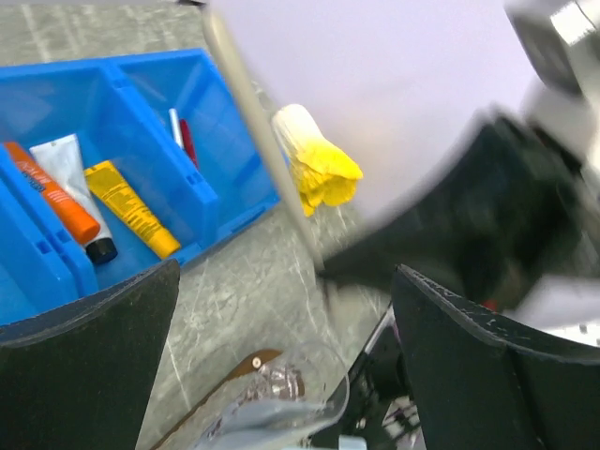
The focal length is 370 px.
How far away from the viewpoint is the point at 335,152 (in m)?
0.63

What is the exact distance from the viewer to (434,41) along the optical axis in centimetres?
57.7

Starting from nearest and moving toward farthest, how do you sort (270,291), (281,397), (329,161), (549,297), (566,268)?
(566,268) → (281,397) → (270,291) → (329,161) → (549,297)

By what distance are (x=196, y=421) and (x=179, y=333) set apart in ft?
0.36

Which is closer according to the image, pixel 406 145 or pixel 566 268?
pixel 566 268

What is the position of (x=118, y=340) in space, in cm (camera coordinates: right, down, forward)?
(-5.0, 3.1, 10.1)

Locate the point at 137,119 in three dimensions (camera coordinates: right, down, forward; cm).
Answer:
(-17.9, -11.9, 40.4)

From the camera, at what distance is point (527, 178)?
15.3 centimetres

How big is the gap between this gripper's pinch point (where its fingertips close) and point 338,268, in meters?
0.06

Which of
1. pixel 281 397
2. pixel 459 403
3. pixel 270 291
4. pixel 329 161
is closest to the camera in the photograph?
pixel 459 403

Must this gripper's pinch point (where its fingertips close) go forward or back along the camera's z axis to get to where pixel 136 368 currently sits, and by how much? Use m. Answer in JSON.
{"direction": "back", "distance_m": 0.038}

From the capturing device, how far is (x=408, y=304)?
125 millimetres

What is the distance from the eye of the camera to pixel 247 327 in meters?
0.49

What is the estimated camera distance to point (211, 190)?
41.3 centimetres

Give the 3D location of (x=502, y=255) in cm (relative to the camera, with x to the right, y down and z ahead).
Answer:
(9.8, 1.4, 17.5)

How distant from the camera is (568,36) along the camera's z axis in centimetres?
13.8

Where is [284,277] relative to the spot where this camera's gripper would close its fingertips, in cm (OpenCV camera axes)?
(-1.6, 5.9, 41.6)

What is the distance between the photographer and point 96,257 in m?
0.39

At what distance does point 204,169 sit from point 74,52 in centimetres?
24.6

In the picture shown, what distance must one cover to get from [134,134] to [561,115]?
403 mm

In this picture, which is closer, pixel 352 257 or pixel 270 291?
pixel 352 257

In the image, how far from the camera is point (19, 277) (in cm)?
34.8

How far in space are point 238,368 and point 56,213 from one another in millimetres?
258

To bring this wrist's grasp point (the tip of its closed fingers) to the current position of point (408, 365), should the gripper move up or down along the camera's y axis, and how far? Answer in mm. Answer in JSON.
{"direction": "down", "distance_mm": 29}

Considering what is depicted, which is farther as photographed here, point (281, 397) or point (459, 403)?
point (281, 397)

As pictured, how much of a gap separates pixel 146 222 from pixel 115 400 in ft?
1.22

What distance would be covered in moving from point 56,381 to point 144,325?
0.04 meters
